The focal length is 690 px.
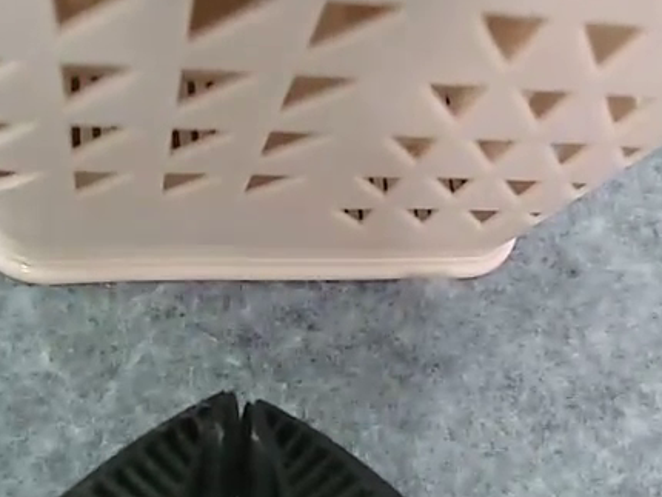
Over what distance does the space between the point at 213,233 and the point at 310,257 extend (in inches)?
1.15

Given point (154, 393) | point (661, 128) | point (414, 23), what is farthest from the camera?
point (154, 393)

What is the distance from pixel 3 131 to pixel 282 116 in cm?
4.3

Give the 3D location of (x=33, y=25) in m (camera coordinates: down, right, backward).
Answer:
(-0.027, -0.036, -0.085)

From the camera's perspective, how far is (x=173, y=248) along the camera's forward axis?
15.6cm

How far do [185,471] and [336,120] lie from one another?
0.197 ft

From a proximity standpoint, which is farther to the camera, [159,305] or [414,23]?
[159,305]

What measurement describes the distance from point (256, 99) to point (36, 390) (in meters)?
0.089

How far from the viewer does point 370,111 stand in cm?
11.1

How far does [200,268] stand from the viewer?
0.164 metres

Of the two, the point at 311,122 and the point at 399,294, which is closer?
the point at 311,122

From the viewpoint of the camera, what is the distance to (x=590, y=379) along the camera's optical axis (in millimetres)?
186

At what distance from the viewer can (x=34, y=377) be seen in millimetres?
151

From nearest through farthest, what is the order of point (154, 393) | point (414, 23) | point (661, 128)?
1. point (414, 23)
2. point (661, 128)
3. point (154, 393)

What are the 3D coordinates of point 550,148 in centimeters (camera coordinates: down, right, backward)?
(-1.8, 4.0, -12.9)

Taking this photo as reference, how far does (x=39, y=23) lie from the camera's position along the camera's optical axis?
0.085m

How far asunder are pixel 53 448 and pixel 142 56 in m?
0.095

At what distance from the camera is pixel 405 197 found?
0.471ft

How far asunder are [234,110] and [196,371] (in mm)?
76

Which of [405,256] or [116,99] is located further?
[405,256]

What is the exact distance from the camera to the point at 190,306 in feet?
0.544

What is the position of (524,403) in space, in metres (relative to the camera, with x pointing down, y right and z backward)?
(0.040, 0.050, -0.179)

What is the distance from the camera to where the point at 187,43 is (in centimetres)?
9.1
